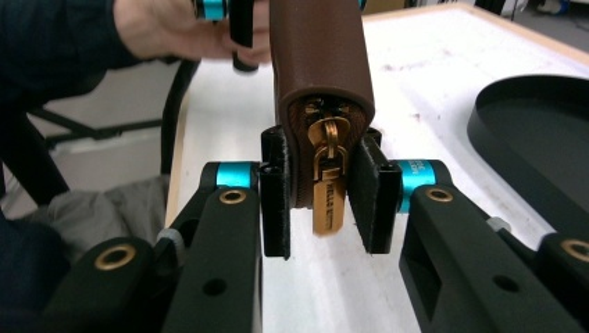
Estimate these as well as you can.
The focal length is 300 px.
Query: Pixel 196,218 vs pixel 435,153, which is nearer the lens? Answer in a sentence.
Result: Pixel 196,218 and pixel 435,153 differ in depth, and the closer of them is pixel 196,218.
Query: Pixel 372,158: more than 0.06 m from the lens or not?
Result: Yep
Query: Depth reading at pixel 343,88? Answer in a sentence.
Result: The distance from the camera to pixel 343,88 is 0.085 m.
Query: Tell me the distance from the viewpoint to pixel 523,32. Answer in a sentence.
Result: From where the picture was taken, pixel 523,32 is about 0.510 m away.
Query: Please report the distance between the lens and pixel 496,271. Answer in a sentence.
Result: In this image, the depth of pixel 496,271 is roughly 0.053 m.
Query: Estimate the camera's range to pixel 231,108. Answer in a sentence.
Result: The camera sees pixel 231,108 at a depth of 0.378 m.
